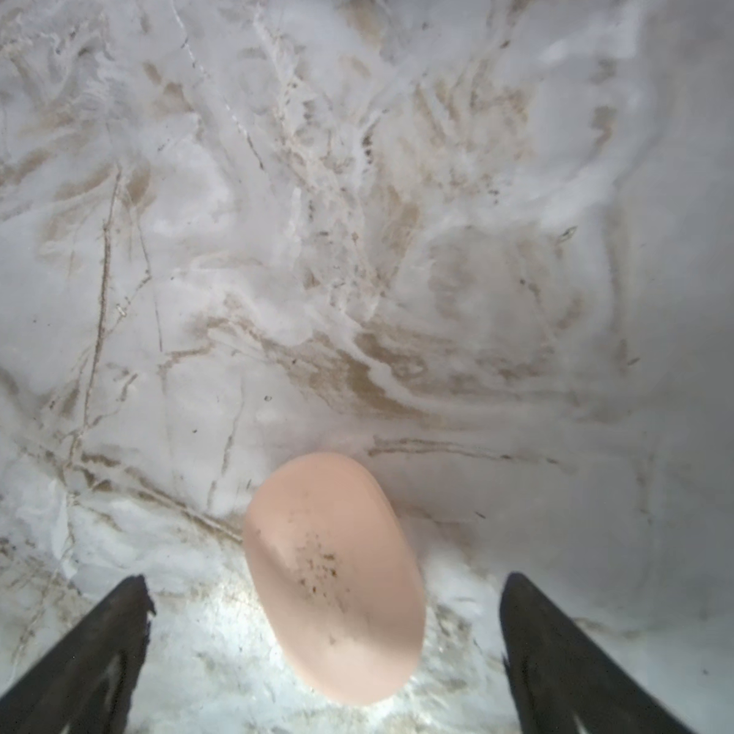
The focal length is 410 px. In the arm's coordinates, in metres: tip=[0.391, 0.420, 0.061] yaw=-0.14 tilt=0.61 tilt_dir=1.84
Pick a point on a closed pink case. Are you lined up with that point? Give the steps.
Closed pink case: at (331, 578)
Where the gripper would land if lowered straight down: (331, 579)
Error right in the image ≈ -0.001 m
Error up in the image ≈ 0.000 m
Image right, in the arm's axes = (cos(yaw), sin(yaw)) = (cos(-0.14), sin(-0.14)) = (0.990, -0.140)
Image up, in the arm's axes = (-sin(yaw), cos(yaw)) = (0.140, 0.990)
Move = error right * image right + error up * image up = -0.001 * (0.990, -0.140) + 0.000 * (0.140, 0.990) = (-0.001, 0.000) m
Target = tip + move = (0.391, 0.420) + (-0.001, 0.000) = (0.390, 0.420) m
Length of the move = sqrt((-0.001)^2 + 0.000^2) = 0.001 m
Lined up (within 0.02 m)? 0.001 < 0.02, so yes
